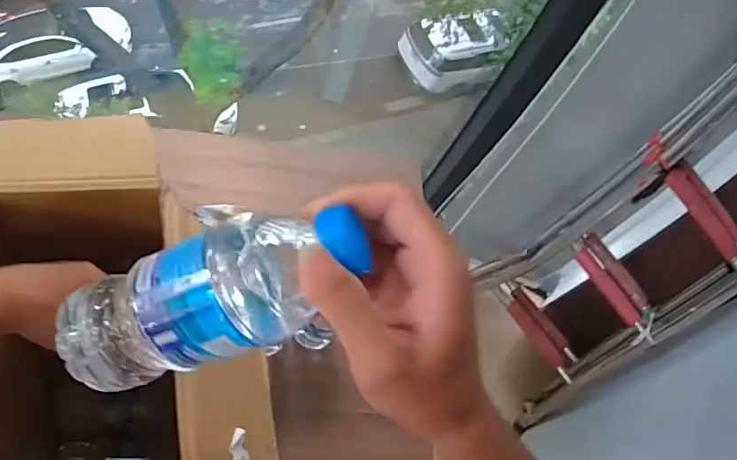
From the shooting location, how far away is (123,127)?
16.66 inches

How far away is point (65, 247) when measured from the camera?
1.491ft

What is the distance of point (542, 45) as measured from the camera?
3.302 ft

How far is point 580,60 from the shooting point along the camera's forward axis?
936 millimetres

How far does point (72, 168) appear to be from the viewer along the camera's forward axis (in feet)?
1.302

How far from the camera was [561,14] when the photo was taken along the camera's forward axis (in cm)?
94.6

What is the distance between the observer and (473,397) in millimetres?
255

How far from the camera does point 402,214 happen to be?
241 millimetres
